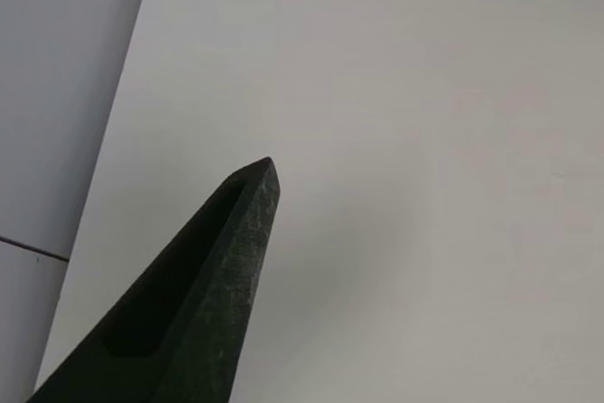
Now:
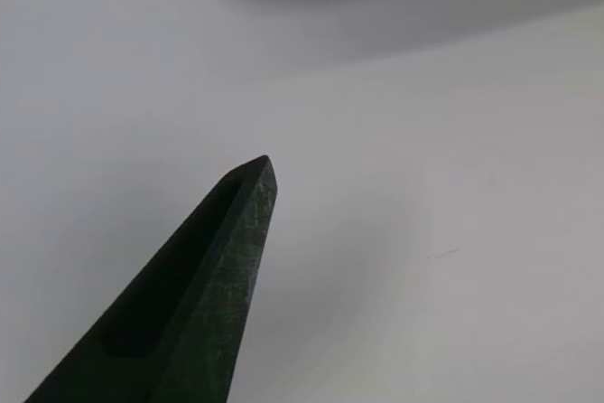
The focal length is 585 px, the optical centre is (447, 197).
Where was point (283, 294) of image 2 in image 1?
[412, 174]
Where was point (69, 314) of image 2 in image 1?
[209, 144]
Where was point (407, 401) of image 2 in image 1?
[507, 297]
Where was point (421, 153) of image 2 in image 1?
[566, 83]
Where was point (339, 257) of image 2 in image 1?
[471, 154]
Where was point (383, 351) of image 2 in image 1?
[494, 246]
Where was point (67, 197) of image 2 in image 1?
[230, 43]
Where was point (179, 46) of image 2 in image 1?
out of view
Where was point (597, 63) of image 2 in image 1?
out of view
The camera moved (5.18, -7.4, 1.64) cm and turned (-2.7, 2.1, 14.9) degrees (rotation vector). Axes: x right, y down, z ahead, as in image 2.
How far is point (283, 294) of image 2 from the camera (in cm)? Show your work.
Match in image 1: (412, 174)
Lens distortion: small
With the camera's turn undone = (412, 174) rotated by (2.7, -2.1, -14.9) degrees = (382, 159)
Parallax in y = 159 - 294 = -135 px
Pixels from centre = 159 - 197 = -38 px
Depth = (focal length * move down - pixels from centre * move ahead) / parallax = (585 * (-7.4) - (-38) * 1.64) / (-135) = (-4329 - (-62.32)) / (-135) = -4266.68 / (-135) = 31.6 cm
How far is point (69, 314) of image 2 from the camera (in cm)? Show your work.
Match in image 1: (209, 144)
Lens distortion: small
With the camera's turn undone = (209, 144) rotated by (2.7, -2.1, -14.9) degrees = (174, 182)
Parallax in y = 182 - 314 = -132 px
Pixels from centre = 182 - 197 = -15 px
Depth = (focal length * move down - pixels from centre * move ahead) / parallax = (585 * (-7.4) - (-15) * 1.64) / (-132) = (-4329 - (-24.6)) / (-132) = -4304.4 / (-132) = 32.6 cm
